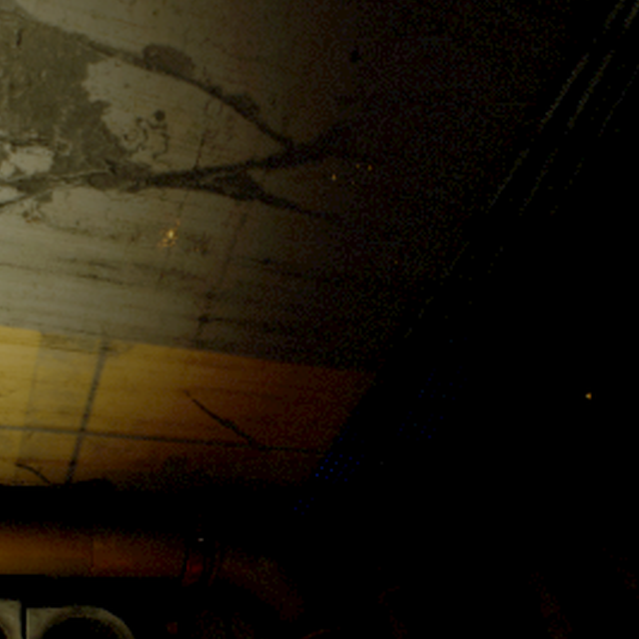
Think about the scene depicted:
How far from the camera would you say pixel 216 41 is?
169 inches

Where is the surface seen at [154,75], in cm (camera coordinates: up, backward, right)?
(124, -431, -89)

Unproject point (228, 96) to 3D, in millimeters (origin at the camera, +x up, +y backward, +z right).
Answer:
(1172, -4497, -523)

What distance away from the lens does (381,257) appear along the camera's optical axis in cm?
555

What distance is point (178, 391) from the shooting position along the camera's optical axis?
595cm

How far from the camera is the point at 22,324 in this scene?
16.9ft

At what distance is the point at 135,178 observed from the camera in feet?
15.3

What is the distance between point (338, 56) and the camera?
451cm

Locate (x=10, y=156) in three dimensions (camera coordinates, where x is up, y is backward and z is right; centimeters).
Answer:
(86, -438, -173)

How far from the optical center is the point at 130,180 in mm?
4666

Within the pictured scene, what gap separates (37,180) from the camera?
451 centimetres

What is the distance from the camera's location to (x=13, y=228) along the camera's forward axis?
467cm
